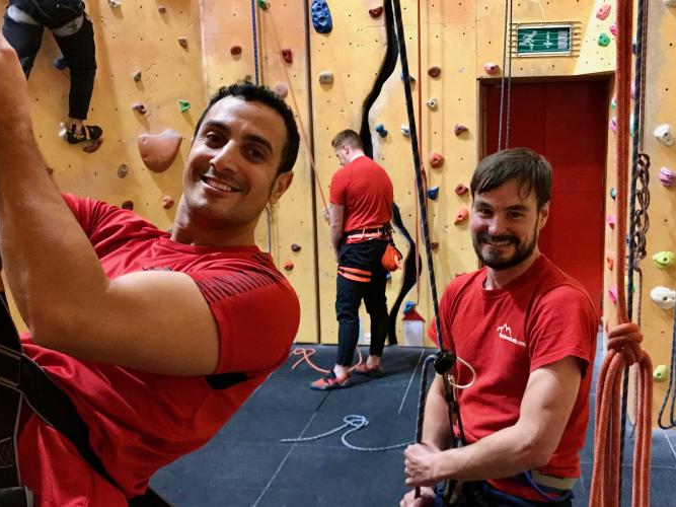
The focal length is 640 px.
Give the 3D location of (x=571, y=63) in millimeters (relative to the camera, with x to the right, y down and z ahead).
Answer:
(1375, -1121, 3711)

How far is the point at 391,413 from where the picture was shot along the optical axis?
10.2 feet

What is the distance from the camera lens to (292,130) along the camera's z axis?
3.73 ft

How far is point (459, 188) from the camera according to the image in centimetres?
389

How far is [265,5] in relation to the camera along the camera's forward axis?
157 inches

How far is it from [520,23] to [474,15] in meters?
0.27

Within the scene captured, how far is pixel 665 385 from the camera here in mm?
2808

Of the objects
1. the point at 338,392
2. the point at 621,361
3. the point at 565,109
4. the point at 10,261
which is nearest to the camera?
the point at 10,261

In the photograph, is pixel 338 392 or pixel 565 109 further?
pixel 565 109

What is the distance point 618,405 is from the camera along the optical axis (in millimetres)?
960

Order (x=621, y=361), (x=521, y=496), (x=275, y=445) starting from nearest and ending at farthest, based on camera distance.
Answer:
1. (x=621, y=361)
2. (x=521, y=496)
3. (x=275, y=445)

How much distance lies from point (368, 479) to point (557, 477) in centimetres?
138

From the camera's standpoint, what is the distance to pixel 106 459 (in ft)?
2.90

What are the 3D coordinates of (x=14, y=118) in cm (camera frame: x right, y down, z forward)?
(-35, -15, 71)

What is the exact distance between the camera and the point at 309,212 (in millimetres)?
4144

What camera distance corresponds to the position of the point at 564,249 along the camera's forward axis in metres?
4.32

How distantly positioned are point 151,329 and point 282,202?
3.42m

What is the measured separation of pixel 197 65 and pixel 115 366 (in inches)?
138

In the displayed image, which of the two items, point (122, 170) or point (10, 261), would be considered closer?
point (10, 261)

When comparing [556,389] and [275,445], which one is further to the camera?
[275,445]

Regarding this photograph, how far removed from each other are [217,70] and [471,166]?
1713 millimetres

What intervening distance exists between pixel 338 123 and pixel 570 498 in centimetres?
307

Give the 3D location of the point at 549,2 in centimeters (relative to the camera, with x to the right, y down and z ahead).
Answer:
(123, -145, 365)
